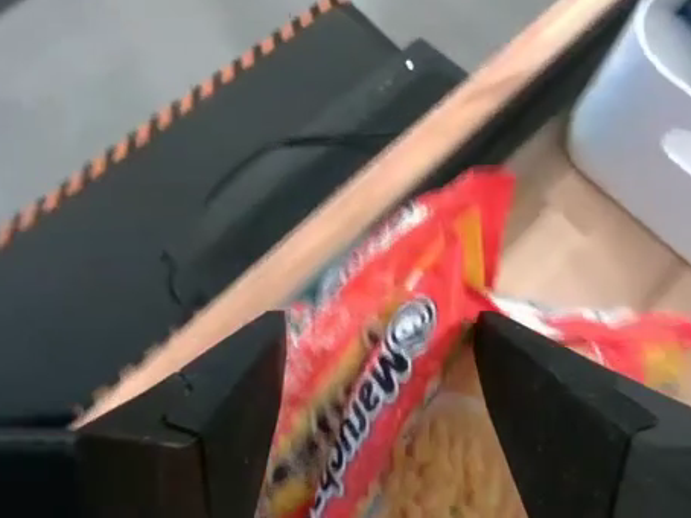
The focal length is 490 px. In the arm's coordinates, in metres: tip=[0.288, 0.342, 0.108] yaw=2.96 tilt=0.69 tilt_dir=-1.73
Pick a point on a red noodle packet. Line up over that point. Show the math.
Red noodle packet: at (390, 337)
Where the gripper would land: (386, 338)
Offset right in the image: about 0.001 m
Offset up in the image: about 0.000 m
Image right, in the arm's axes = (cos(yaw), sin(yaw)) = (cos(2.96), sin(2.96)) = (-0.984, 0.181)
Image up, in the arm's axes = (-sin(yaw), cos(yaw)) = (-0.181, -0.984)
Move = offset right * image right + offset up * image up = 0.001 * (-0.984, 0.181) + 0.000 * (-0.181, -0.984) = (-0.001, 0.000) m
New position = tip + move = (0.288, 0.342) + (-0.001, 0.000) = (0.287, 0.342) m
Distance to move = sqrt((-0.001)^2 + 0.000^2) = 0.001 m
Already lined up (within 0.02 m)? 0.001 < 0.02, so yes
